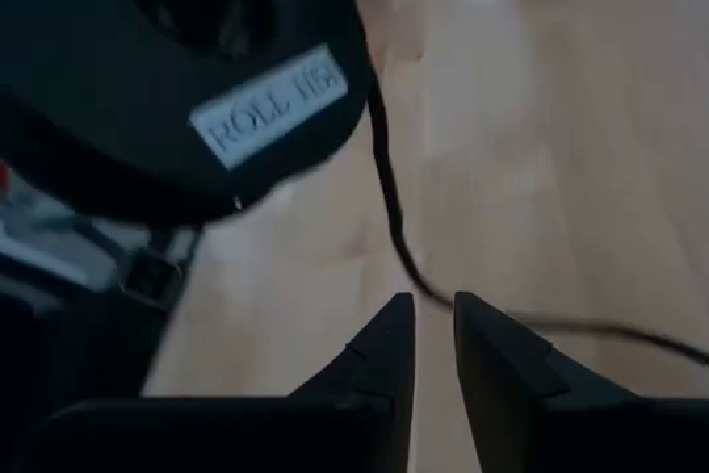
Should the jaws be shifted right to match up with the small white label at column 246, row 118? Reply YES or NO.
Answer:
NO
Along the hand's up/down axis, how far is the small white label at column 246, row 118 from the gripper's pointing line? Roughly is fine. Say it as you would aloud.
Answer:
five centimetres up
